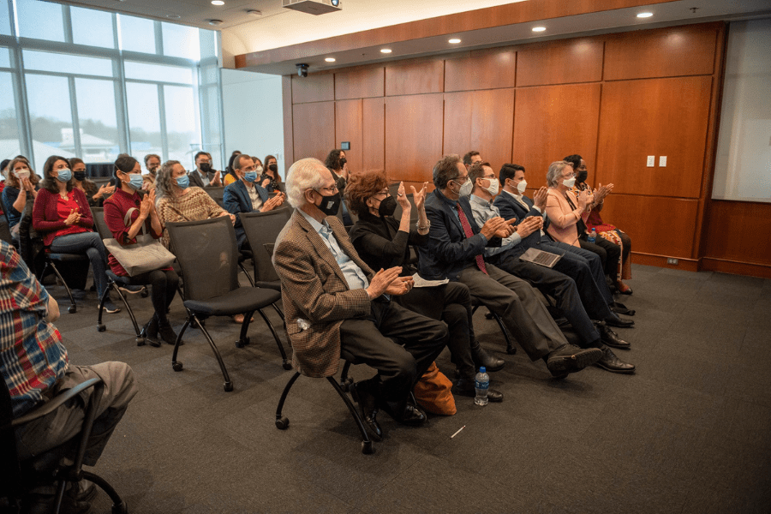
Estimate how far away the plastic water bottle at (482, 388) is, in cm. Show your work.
Opposite edges: (482, 366), (481, 405)
Physical span ≈ 22.1 cm
Span in pixels = √((482 - 481)² + (405 - 366)²) = 39 px
Focal length ≈ 510 px
Distance from the camera = focal length × physical span / span in pixels = 510 × 22.1 / 39 = 289.0 cm
